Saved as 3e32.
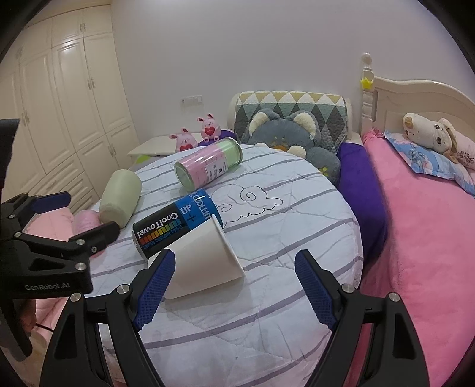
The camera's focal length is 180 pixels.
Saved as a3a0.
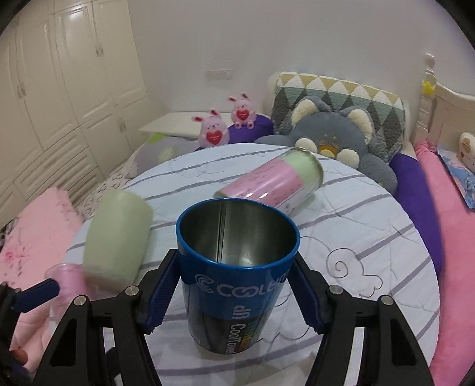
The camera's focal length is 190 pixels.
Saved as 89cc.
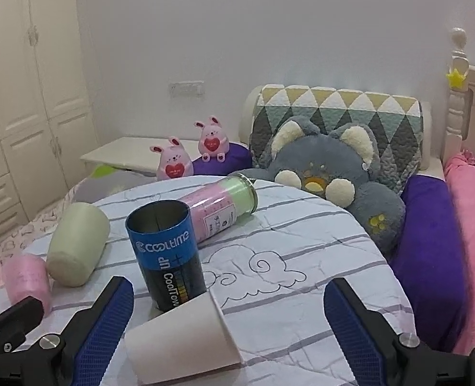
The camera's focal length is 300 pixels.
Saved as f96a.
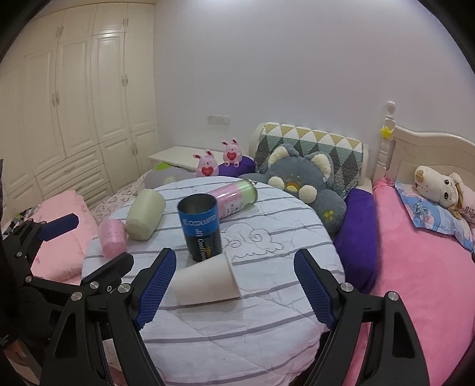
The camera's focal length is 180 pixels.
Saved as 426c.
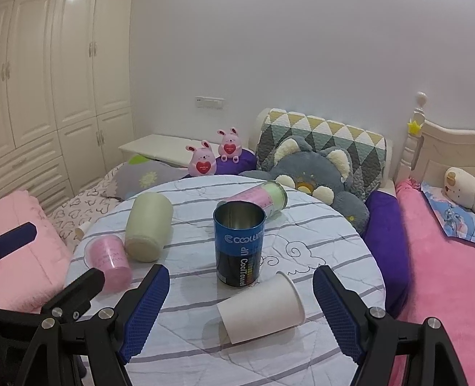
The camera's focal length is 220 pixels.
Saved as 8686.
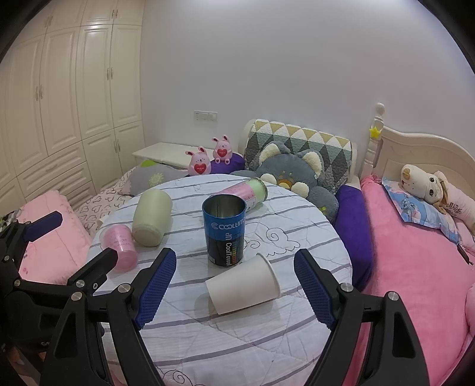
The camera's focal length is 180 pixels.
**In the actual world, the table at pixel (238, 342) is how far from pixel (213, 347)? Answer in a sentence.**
A string stretched from the table at pixel (238, 342) to pixel (213, 347) would measure 3.2 centimetres.

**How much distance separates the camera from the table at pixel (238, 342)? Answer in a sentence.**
The estimated depth of the table at pixel (238, 342) from the camera is 18.7 centimetres.

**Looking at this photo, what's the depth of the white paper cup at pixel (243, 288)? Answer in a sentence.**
Measured from the camera, the white paper cup at pixel (243, 288) is 20.6 centimetres away.

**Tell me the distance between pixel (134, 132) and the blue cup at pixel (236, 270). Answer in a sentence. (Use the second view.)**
The distance separating pixel (134, 132) and the blue cup at pixel (236, 270) is roughly 197.7 centimetres.

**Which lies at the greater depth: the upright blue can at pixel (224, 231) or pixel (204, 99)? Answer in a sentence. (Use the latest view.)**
Between the upright blue can at pixel (224, 231) and pixel (204, 99), the object deeper in the scene is pixel (204, 99).

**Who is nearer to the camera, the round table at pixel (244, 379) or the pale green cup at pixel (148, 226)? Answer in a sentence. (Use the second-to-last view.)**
For the round table at pixel (244, 379) versus the pale green cup at pixel (148, 226), closer to the camera is the round table.

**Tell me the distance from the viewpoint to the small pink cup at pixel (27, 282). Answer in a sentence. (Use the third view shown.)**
The estimated depth of the small pink cup at pixel (27, 282) from the camera is 26.4 centimetres.

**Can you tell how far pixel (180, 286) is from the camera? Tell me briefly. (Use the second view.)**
The range from the camera to pixel (180, 286) is 17.7 centimetres.

